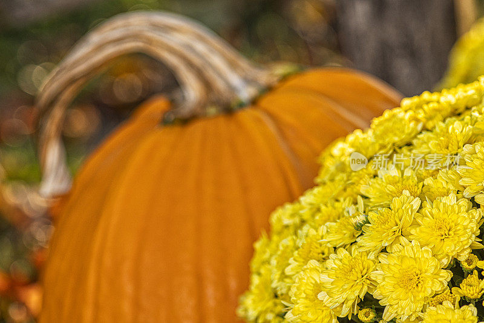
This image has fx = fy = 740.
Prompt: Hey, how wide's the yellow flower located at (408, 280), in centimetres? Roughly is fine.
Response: about 5 centimeters

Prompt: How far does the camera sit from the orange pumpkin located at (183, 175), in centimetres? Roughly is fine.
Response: about 56 centimeters

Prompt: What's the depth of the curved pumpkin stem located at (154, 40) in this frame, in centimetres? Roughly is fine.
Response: about 62 centimeters

